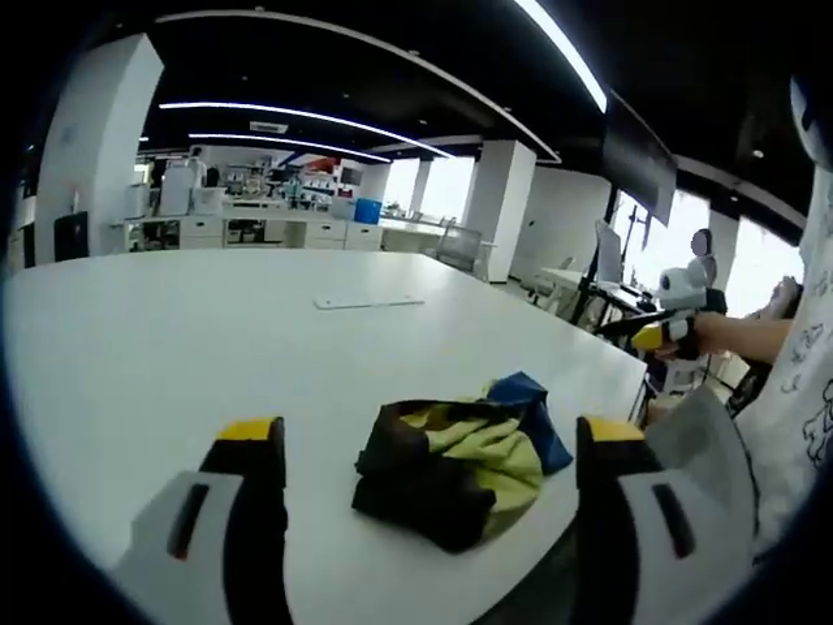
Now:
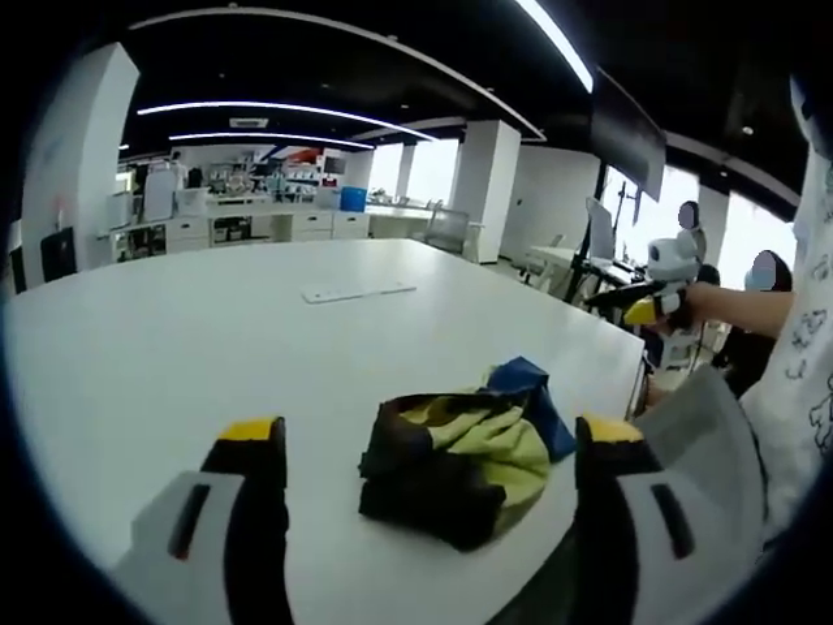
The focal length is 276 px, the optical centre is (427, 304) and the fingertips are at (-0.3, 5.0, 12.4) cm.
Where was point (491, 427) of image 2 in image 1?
[487, 436]
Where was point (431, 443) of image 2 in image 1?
[427, 446]
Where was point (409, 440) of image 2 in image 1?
[407, 442]
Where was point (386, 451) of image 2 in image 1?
[384, 451]
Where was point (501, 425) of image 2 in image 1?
[497, 434]
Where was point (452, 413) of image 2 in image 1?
[450, 420]
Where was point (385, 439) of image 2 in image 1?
[384, 440]
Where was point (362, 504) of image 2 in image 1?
[355, 499]
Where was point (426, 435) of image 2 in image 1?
[423, 438]
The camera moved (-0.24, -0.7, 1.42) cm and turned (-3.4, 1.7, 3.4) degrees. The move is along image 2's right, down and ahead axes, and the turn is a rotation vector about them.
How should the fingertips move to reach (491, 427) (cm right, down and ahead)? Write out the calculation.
In image 1: (487, 436)
Lens distortion: too large to triangulate
Depth ≈ 25.2 cm
Right of the camera ≈ 6.4 cm
Down from the camera ≈ 12.4 cm
Offset = (right, down, depth) - fingertips = (6.4, 12.4, 25.2) - (-0.3, 5.0, 12.4) = (6.7, 7.4, 12.8) cm
Between the fingers? no
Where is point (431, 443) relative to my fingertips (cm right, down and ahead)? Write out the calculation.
In image 1: (427, 446)
Lens distortion: small
With the camera's turn undone = (427, 446) rotated by (3.4, -1.7, -3.4) degrees = (427, 426)
Disparity in y = 426 - 443 = -17 px
Pixels from centre = 426 - 304 = 122 px
Depth = (focal length × move down - pixels from centre × move ahead) / disparity = (276 × (-0.7) - 122 × 1.42) / (-17) = (-193.2 - 173.24) / (-17) = -366.44 / (-17) = 21.6 cm
Right of the camera ≈ 0.3 cm
Down from the camera ≈ 12.1 cm
Offset = (right, down, depth) - fingertips = (0.3, 12.1, 21.6) - (-0.3, 5.0, 12.4) = (0.6, 7.1, 9.2) cm
Between the fingers? no
